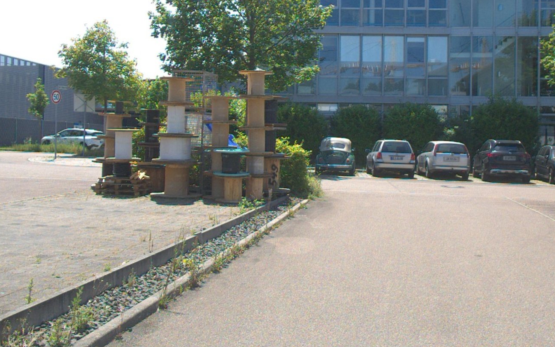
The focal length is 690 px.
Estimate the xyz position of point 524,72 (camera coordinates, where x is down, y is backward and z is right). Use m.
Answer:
(-5.62, -39.74, 14.47)

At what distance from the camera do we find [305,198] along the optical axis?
17.2m

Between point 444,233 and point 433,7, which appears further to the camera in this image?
point 433,7

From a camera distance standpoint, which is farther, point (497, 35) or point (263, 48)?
point (497, 35)

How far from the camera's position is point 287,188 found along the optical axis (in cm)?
1781

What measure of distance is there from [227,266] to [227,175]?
6299 millimetres

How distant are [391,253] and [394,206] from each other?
6396 millimetres

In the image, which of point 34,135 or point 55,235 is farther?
point 34,135

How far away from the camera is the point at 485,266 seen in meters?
8.64

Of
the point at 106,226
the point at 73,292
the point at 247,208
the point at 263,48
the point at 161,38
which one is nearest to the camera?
the point at 73,292

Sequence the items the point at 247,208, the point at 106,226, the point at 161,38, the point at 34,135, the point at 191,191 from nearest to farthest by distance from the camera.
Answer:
the point at 106,226
the point at 247,208
the point at 191,191
the point at 161,38
the point at 34,135

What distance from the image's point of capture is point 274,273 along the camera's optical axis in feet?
27.0

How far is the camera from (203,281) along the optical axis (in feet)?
24.8

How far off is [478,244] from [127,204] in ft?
24.1

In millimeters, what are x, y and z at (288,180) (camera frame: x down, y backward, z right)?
(163, -17901, 279)

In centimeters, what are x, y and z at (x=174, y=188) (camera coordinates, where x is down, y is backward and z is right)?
(33, -1591, -235)

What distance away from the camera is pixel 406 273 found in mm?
8217

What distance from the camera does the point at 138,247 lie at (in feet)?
28.7

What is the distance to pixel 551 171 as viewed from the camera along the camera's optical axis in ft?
90.7

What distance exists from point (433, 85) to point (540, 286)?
102ft

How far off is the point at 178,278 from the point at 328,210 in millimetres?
8241

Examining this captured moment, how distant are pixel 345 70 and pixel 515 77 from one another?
927 centimetres

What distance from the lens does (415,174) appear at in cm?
2968
